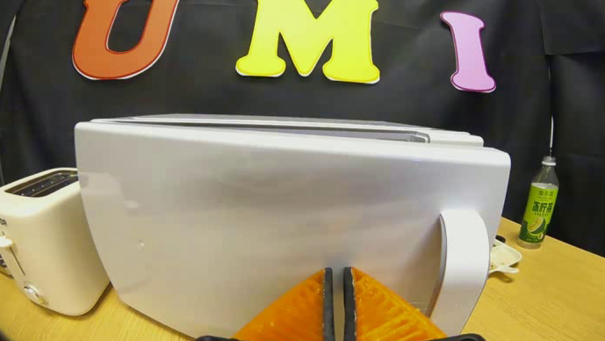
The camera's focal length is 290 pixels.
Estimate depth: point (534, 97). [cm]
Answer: 71.1 centimeters.
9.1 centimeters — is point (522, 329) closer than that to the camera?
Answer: No.
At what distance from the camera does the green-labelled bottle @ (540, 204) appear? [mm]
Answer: 392 millimeters.
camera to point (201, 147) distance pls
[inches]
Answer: 5.6 inches.
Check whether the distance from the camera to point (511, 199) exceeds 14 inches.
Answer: Yes.
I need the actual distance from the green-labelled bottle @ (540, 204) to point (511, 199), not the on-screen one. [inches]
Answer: 18.5 inches.
